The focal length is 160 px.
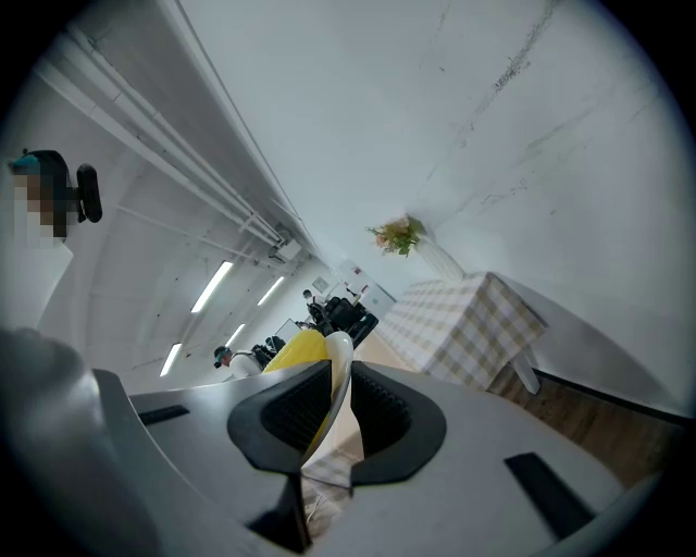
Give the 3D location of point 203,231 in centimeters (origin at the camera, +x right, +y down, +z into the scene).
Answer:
(-241.0, -80.0, 225.0)

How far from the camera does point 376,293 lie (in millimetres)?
1974

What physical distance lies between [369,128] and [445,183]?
236 millimetres

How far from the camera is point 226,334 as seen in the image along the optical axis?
4.456 metres

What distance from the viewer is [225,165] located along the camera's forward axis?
5.892 ft

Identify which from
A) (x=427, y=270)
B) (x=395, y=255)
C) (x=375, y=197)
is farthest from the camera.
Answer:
(x=395, y=255)

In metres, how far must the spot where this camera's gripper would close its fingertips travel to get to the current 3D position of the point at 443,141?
0.402

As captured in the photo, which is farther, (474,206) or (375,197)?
(375,197)

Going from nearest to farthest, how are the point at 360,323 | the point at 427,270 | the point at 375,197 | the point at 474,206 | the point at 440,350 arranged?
the point at 474,206 → the point at 440,350 → the point at 375,197 → the point at 427,270 → the point at 360,323

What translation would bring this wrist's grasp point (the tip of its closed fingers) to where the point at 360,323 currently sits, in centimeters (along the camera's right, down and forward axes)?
(27.4, 72.2, 260.1)

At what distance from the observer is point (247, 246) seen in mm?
3383

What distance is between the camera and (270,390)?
6.6cm

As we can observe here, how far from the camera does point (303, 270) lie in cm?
471.8

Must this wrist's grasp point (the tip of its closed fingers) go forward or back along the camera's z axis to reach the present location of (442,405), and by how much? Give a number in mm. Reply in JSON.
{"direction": "back", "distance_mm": 52}

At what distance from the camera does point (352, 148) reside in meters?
0.437

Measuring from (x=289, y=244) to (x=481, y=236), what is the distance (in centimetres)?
399.6

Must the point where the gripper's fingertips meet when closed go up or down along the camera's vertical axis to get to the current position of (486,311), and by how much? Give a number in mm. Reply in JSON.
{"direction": "down", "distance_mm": 48}

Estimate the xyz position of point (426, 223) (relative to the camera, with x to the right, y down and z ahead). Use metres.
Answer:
(0.269, -0.178, 0.491)

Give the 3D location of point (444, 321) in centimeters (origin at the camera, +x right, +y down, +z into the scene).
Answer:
(30.6, 13.4, 45.1)

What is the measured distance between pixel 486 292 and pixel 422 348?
262 mm

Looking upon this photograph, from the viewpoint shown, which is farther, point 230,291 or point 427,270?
point 230,291

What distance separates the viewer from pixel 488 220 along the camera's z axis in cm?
29.8

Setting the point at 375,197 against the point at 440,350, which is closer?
the point at 440,350

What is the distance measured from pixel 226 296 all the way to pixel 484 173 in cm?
483.5

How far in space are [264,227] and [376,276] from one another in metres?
2.177

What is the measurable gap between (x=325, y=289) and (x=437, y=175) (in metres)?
4.383

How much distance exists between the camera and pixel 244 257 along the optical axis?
3500 millimetres
